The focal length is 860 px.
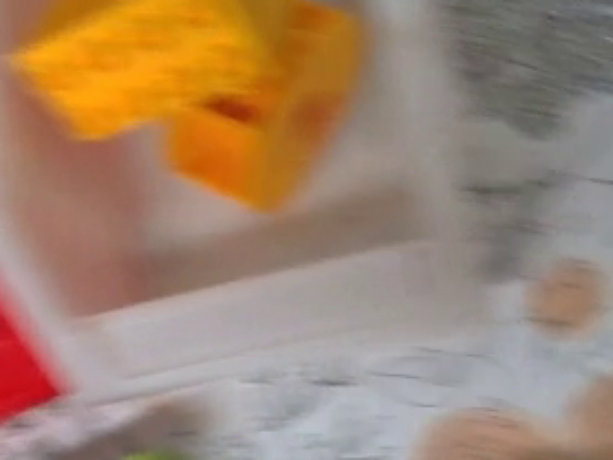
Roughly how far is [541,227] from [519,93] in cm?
4.2

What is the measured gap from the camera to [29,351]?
246 mm

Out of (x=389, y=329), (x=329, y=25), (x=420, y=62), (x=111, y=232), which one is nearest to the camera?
(x=420, y=62)

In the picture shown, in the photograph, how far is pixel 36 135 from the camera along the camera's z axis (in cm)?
24.1

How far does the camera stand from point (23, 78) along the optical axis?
0.241 m

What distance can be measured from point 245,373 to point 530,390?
0.279ft

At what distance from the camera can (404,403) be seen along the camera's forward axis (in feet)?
0.810

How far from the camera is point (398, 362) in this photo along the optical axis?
251 millimetres

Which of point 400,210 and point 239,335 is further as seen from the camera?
point 400,210

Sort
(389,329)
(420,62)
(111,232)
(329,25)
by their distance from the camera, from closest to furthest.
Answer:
(420,62), (389,329), (329,25), (111,232)

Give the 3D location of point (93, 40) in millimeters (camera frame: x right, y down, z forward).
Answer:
(-54, -47, 222)

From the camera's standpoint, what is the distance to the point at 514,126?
0.262m

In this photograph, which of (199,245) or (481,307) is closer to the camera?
(481,307)

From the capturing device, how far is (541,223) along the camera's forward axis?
25.1 cm

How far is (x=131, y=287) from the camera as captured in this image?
27.2 centimetres

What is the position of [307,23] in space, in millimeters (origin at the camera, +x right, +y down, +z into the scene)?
(0, -58, 251)

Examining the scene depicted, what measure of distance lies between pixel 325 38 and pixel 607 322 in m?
0.110

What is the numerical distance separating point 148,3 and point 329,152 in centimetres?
8.2

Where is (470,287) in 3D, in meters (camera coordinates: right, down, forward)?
(0.040, 0.014, 0.214)

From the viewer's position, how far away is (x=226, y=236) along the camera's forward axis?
278 mm

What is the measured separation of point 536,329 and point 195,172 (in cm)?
10.7

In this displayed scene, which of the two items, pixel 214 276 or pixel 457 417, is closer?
pixel 457 417

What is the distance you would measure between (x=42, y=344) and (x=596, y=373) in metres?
0.152
